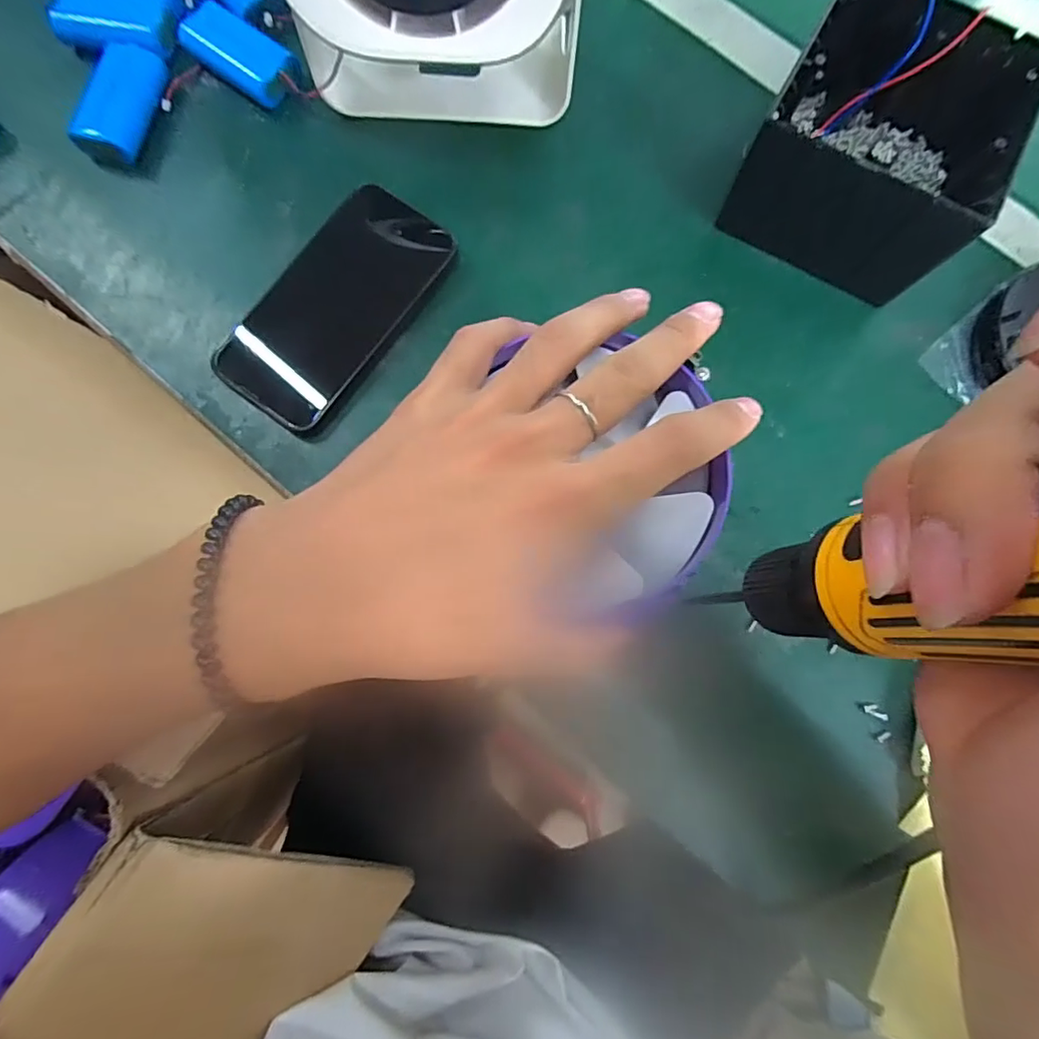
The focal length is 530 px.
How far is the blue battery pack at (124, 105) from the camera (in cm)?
31.9
